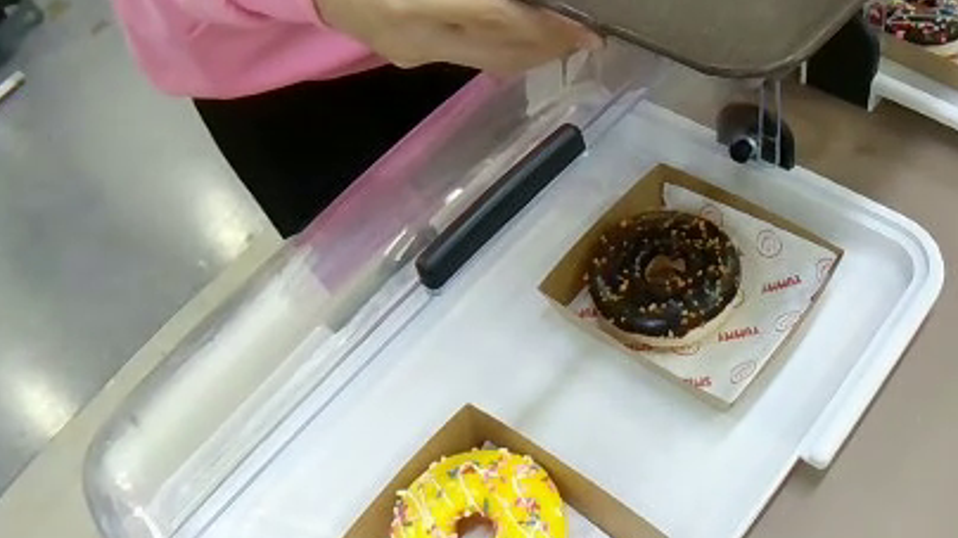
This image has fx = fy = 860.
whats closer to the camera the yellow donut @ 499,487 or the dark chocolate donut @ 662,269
In the depth comparison of the yellow donut @ 499,487 and the dark chocolate donut @ 662,269, the closer one is the yellow donut.
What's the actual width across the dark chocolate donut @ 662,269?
A grasp on the dark chocolate donut @ 662,269 requires a jaw opening of about 9.1 cm.
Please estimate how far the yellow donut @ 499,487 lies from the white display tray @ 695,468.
Between the yellow donut @ 499,487 and the white display tray @ 695,468, the distance is 11.0 cm.
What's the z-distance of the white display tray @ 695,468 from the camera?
The range from the camera to the white display tray @ 695,468 is 47.2 cm.
